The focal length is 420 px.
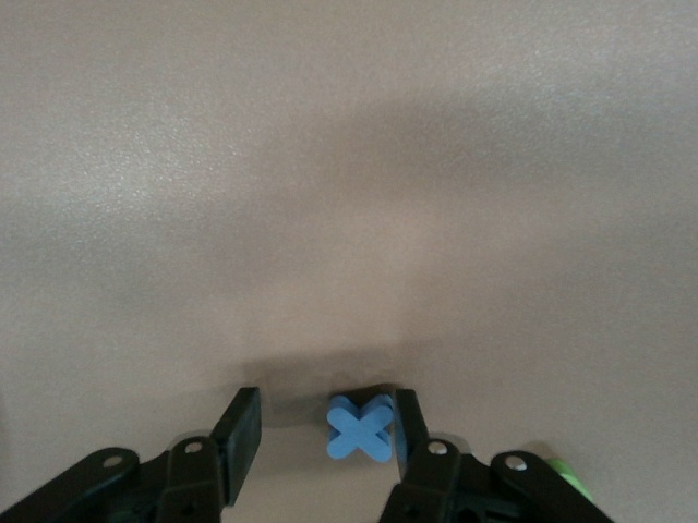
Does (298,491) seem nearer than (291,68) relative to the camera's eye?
No

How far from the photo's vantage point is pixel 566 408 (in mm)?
161

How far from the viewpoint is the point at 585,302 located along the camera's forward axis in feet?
0.49

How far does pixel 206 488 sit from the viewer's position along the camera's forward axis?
9.0 centimetres

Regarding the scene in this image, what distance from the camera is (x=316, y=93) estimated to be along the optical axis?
13.3 cm

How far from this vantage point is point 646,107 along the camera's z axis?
0.14 metres

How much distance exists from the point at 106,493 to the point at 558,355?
14.7 centimetres

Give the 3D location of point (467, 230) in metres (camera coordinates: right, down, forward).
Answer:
(0.039, -0.012, 0.144)

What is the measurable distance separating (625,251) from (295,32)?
0.13 meters

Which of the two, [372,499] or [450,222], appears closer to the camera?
[450,222]

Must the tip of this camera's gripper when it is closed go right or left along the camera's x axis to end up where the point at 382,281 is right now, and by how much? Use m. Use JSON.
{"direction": "right", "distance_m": 0.021}

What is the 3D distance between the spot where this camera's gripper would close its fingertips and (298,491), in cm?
3.1

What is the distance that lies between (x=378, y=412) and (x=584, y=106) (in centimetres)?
12.2

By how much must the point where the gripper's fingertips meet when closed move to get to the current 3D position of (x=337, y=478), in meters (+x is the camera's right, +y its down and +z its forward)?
(0.004, 0.023, 0.003)

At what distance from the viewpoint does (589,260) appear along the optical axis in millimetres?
147

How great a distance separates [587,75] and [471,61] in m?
0.04

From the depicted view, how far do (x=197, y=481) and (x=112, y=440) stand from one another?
0.09 meters

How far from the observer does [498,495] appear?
10.3 centimetres

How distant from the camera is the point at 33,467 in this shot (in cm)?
16.6

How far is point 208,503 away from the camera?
3.37 inches

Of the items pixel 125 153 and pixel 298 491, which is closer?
pixel 125 153

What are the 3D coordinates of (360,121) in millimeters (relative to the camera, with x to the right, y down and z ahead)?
(3, -46, 135)

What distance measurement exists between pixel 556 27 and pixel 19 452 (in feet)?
0.80

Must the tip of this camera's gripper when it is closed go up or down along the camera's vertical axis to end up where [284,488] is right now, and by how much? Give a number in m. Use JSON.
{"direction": "down", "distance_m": 0.027}

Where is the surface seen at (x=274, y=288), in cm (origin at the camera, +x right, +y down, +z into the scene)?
(-2.7, 0.8, 14.8)
